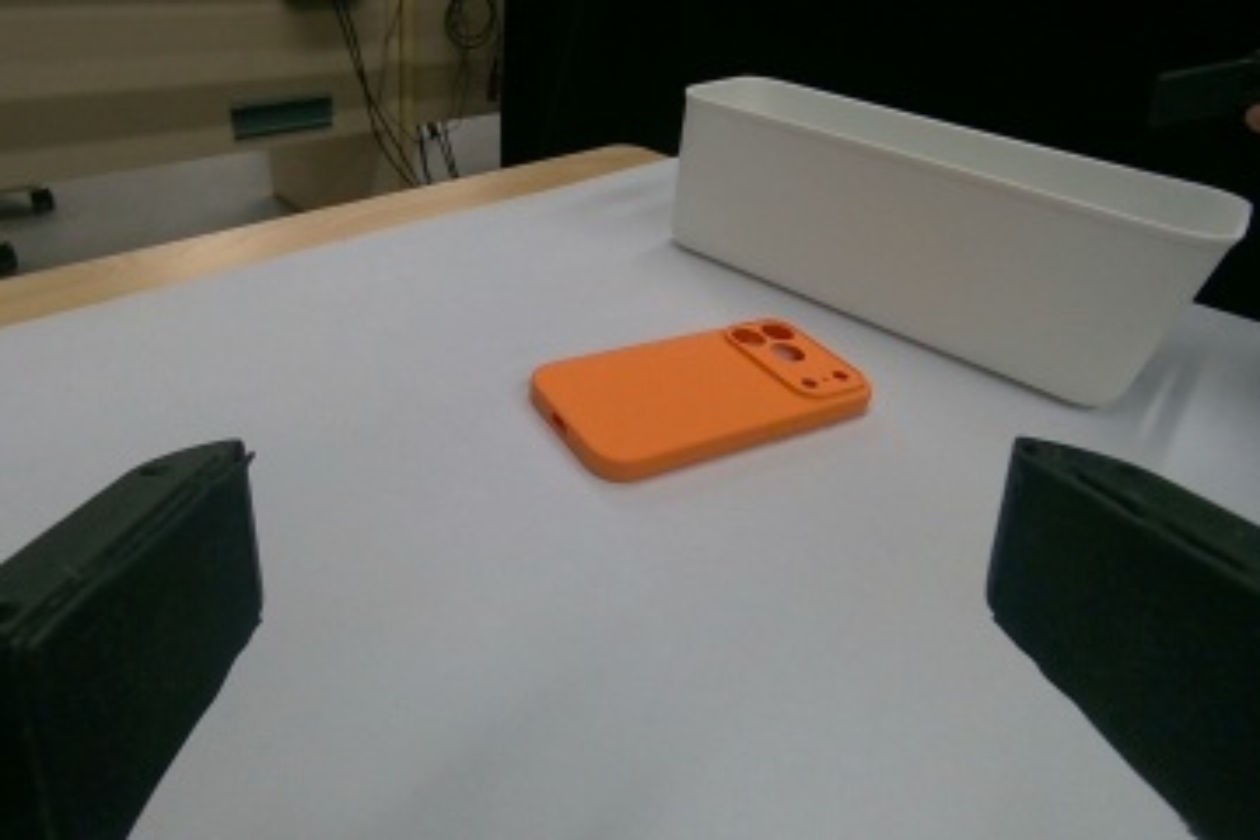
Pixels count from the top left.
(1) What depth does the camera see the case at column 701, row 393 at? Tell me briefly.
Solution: Maybe 33.4 cm.
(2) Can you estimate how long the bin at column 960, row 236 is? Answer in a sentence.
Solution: I make the bin at column 960, row 236 about 26.0 cm.
